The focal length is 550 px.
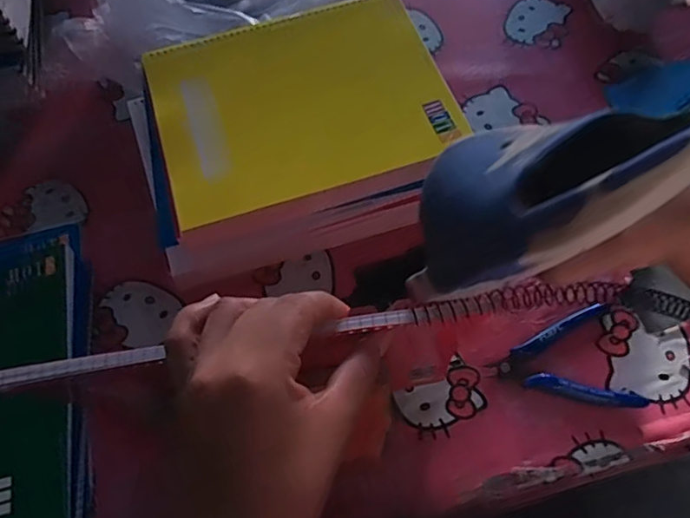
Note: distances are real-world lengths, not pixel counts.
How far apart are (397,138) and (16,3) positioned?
1.447ft

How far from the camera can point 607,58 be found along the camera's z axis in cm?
61.1

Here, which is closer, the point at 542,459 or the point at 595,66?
the point at 542,459

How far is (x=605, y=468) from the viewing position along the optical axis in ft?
1.404

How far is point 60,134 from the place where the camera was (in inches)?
24.92

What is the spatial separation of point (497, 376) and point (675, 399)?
142 millimetres

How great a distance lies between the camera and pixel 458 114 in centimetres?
47.3

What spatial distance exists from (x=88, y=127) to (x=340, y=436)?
1.774 feet

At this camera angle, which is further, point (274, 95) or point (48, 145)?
point (48, 145)

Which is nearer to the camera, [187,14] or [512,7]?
[187,14]

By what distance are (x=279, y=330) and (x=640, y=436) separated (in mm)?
347

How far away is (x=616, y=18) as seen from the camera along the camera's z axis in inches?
23.99

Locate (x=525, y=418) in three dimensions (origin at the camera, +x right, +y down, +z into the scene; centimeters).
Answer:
(14.4, 12.8, 44.5)

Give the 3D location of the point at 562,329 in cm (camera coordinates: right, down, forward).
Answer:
(18.1, 5.8, 46.1)

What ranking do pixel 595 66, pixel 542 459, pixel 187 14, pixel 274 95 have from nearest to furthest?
1. pixel 542 459
2. pixel 274 95
3. pixel 187 14
4. pixel 595 66

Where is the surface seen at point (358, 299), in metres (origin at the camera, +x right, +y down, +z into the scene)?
(0.012, 0.036, 0.495)

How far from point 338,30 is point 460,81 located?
0.583 feet

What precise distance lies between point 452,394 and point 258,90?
0.307m

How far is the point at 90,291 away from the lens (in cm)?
50.8

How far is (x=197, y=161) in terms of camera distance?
0.460 meters

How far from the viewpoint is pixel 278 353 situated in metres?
0.226

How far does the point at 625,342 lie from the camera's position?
0.470 metres

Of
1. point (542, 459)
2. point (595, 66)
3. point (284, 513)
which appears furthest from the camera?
point (595, 66)
